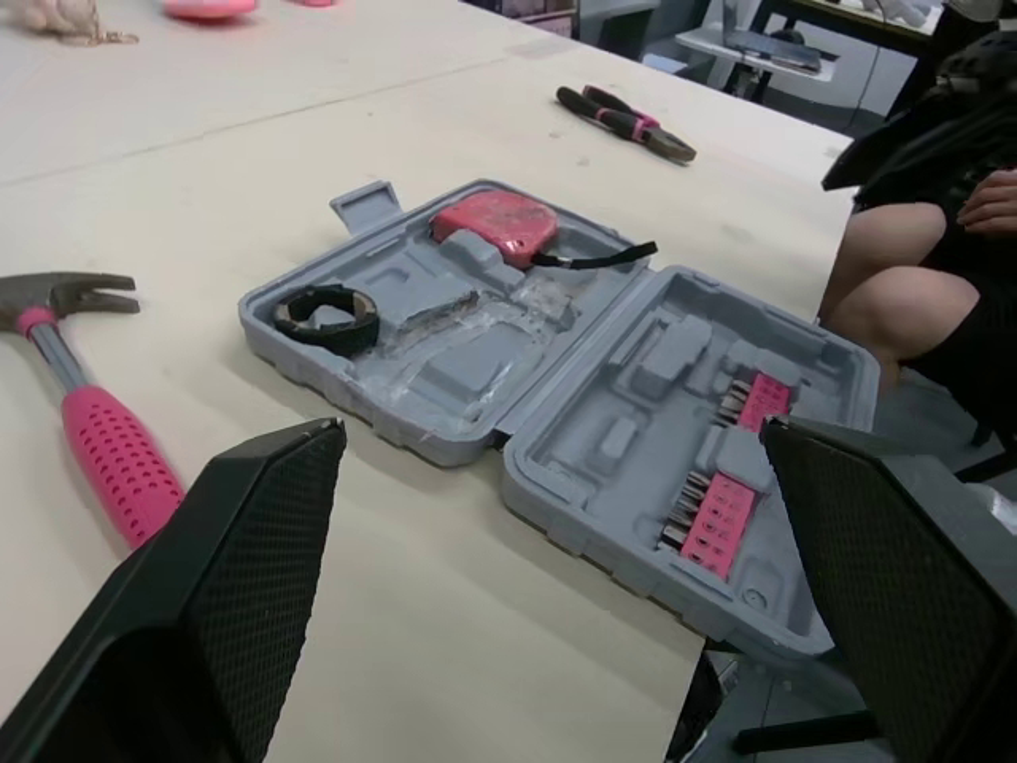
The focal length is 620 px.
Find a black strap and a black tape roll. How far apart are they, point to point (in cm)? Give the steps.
Black strap: at (545, 261), depth ≈ 33.9 cm
Black tape roll: at (351, 337), depth ≈ 25.6 cm
Difference across the image ≈ 9.8 cm
Depth difference = 33.9 - 25.6 = 8.3 cm
Distance = √(difference across the image² + depth difference²) = √(9.8² + 8.3²) = 12.8 cm
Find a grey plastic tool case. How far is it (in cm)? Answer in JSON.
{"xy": [601, 369], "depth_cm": 27.3}
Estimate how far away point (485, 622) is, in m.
0.192
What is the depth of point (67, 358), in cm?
22.8
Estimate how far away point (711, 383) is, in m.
0.289
